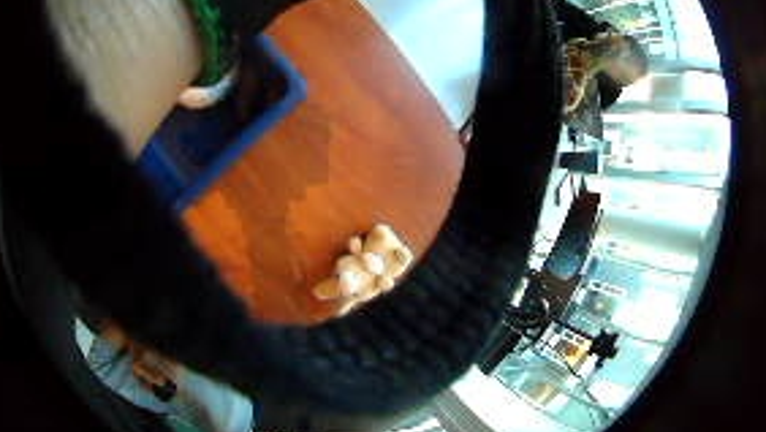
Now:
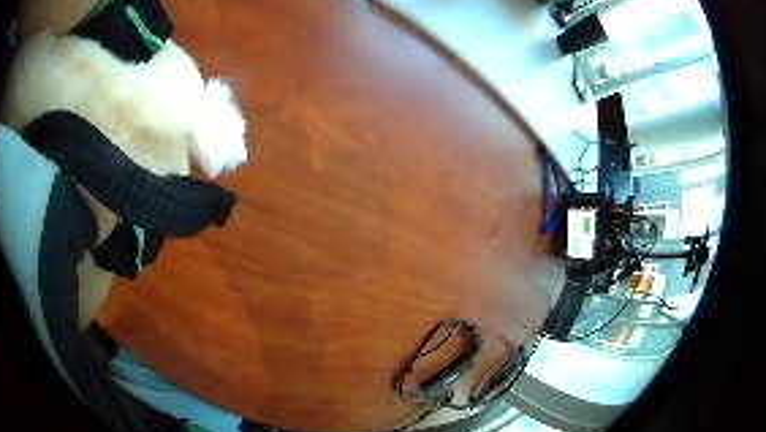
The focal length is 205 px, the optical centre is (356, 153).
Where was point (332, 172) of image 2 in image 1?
[414, 232]
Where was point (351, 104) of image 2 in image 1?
[432, 202]
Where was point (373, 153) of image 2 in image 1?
[431, 226]
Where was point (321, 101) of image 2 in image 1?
[422, 198]
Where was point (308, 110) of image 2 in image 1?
[415, 202]
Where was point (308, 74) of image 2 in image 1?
[421, 182]
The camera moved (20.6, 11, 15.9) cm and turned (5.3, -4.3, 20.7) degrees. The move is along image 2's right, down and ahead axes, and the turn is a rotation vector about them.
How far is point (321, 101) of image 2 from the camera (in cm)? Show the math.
In image 1: (422, 198)
Lens distortion: small
With the camera's turn undone = (422, 198) rotated by (-5.3, 4.3, -20.7) degrees = (457, 189)
Shift in x = 457 − 321 = 136 px
Pixels from centre = 457 − 356 = 101 px
Depth = (focal length × move right − pixels from centre × move ahead) ÷ shift = (205 × 20.6 − 101 × 15.9) ÷ 136 = (4223 − 1605.9) ÷ 136 = 2617.1 ÷ 136 = 19.2 cm
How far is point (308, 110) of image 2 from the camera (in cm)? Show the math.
In image 1: (415, 202)
Lens distortion: small
With the camera's turn undone = (415, 202) rotated by (-5.3, 4.3, -20.7) degrees = (451, 195)
Shift in x = 451 − 308 = 143 px
Pixels from centre = 451 − 356 = 95 px
Depth = (focal length × move right − pixels from centre × move ahead) ÷ shift = (205 × 20.6 − 95 × 15.9) ÷ 143 = (4223 − 1510.5) ÷ 143 = 2712.5 ÷ 143 = 19.0 cm
